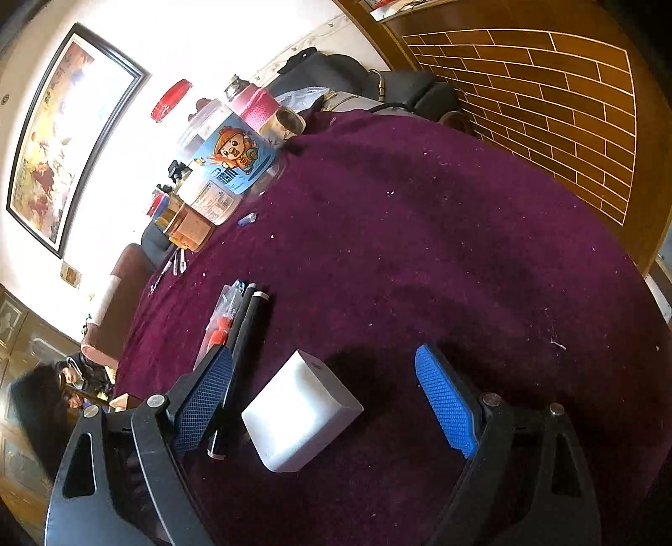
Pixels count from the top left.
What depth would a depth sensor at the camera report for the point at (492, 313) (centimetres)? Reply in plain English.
Approximately 10.0 centimeters.
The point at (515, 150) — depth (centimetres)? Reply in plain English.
The point at (515, 150) sits about 63.6 centimeters away.
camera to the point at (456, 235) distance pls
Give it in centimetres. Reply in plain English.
Looks like 13.0 centimeters.
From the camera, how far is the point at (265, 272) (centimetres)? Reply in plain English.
Approximately 25.3 centimeters.
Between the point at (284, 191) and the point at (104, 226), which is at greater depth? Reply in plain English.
I think the point at (104, 226).
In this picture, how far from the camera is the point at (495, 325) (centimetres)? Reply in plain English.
9.7 centimeters or so.
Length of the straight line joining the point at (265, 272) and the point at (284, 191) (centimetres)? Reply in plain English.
About 12.8 centimeters apart.
